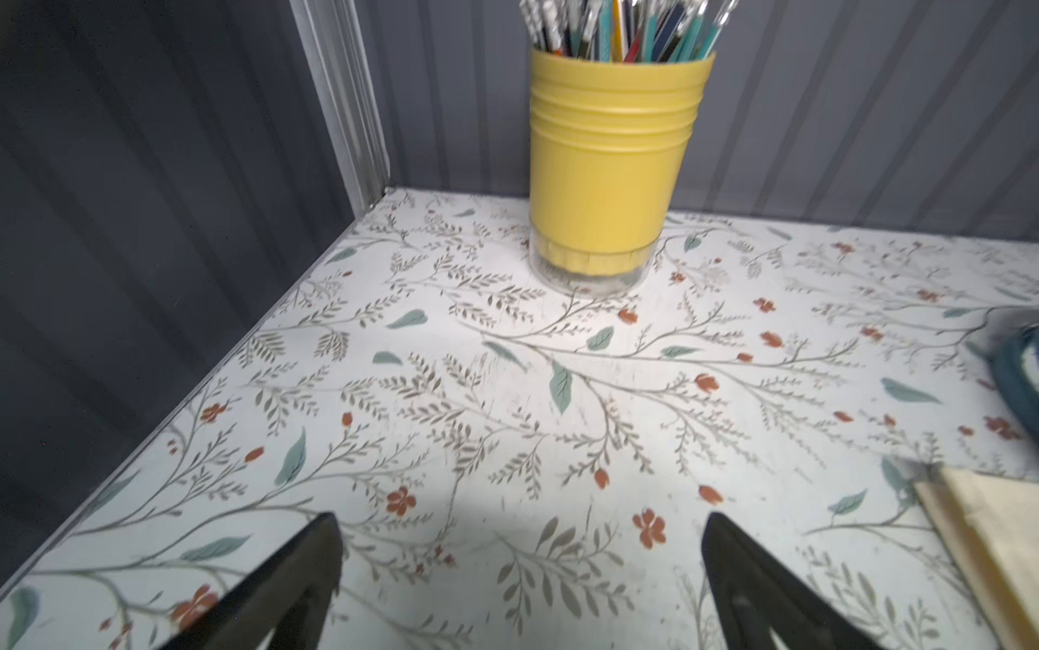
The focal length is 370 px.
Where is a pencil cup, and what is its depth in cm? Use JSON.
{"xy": [611, 114], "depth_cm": 20.3}
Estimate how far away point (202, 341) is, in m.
0.31
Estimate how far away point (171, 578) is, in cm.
16.8
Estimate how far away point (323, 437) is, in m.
0.22
